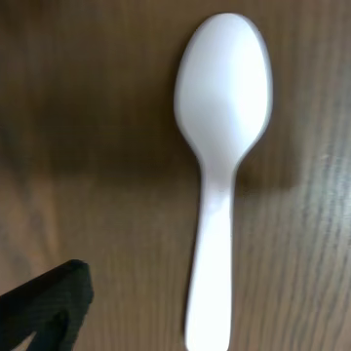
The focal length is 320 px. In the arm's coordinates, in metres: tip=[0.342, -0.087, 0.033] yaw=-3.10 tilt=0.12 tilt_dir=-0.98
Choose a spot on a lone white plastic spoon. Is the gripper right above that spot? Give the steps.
Lone white plastic spoon: pixel (219, 146)
Where the gripper would land: (231, 221)
Gap right in the picture ~ -0.005 m
Gap up in the picture ~ 0.033 m
Picture right, in the arm's axes = (cos(yaw), sin(yaw)) = (cos(-3.10), sin(-3.10)) = (-0.999, -0.042)
Picture up, in the arm's axes = (-sin(yaw), cos(yaw)) = (0.042, -0.999)
Move = gap right * picture right + gap up * picture up = -0.005 * (-0.999, -0.042) + 0.033 * (0.042, -0.999) = (0.006, -0.033) m
New position = tip + move = (0.342, -0.087) + (0.006, -0.033) = (0.348, -0.120) m
Distance to move = sqrt(0.006**2 + (-0.033)**2) = 0.034 m
Lined up (within 0.02 m)? 0.034 >= 0.02, so no
